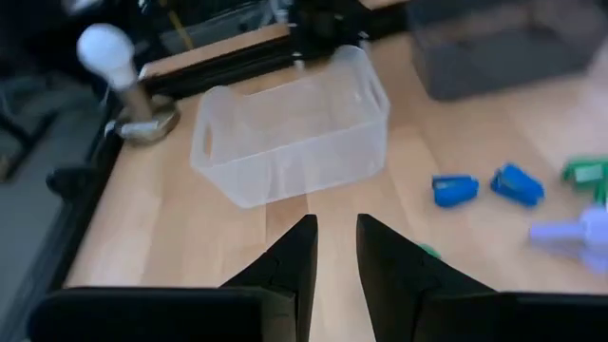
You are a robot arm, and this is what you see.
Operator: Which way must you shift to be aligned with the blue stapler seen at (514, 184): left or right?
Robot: Right, judging by the image.
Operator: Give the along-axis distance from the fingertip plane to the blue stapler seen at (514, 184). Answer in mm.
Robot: Around 147mm to go.
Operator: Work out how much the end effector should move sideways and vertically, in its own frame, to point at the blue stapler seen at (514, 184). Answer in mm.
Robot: It's 168mm to the right and 42mm down.
